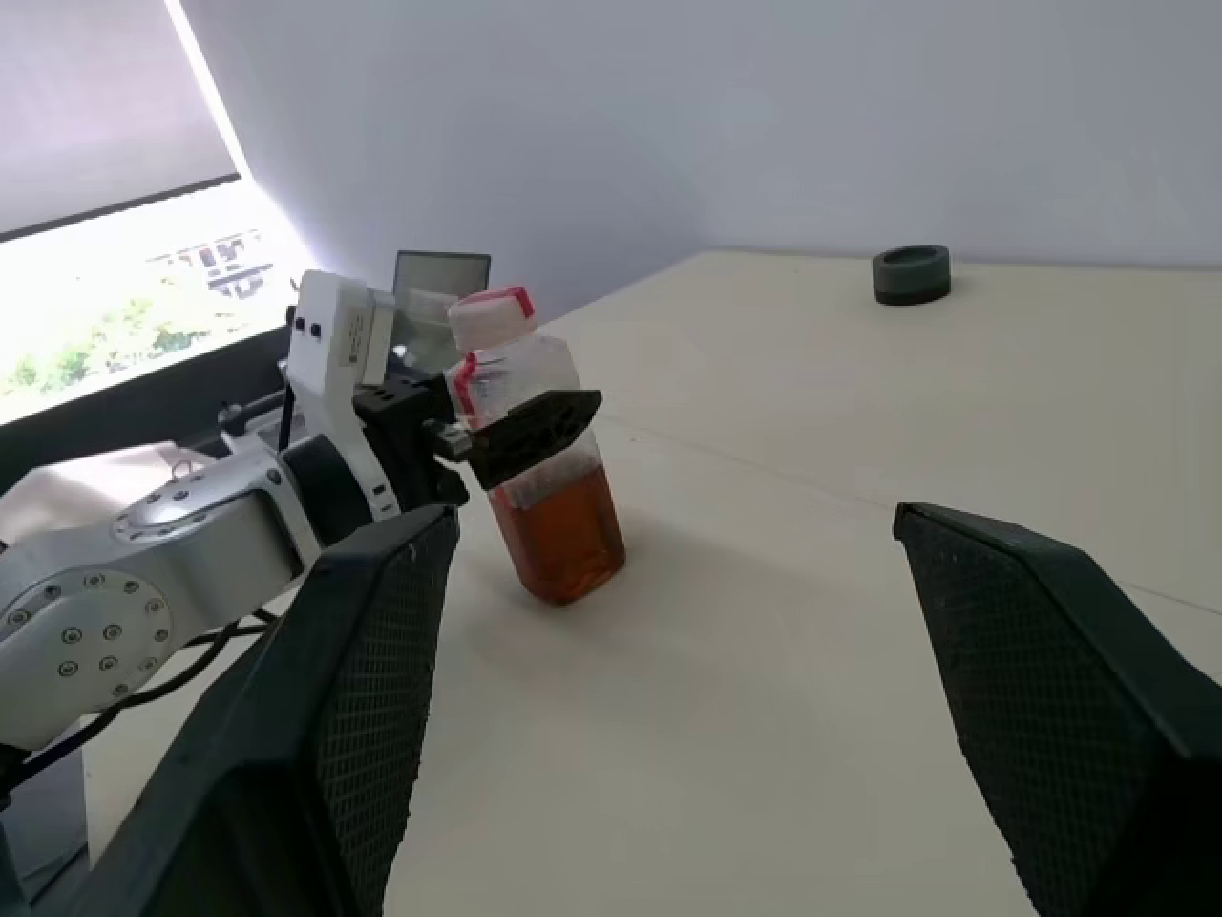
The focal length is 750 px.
Query: If the gripper ignored the item closer to the image's bottom edge, which of the white cap @ (493, 316) or the bottle @ (554, 514) would it pick?
Result: The white cap
Query: If the photo is revealed on screen with an upward wipe, which of the white cap @ (493, 316) or the bottle @ (554, 514) shows up first?
Result: The bottle
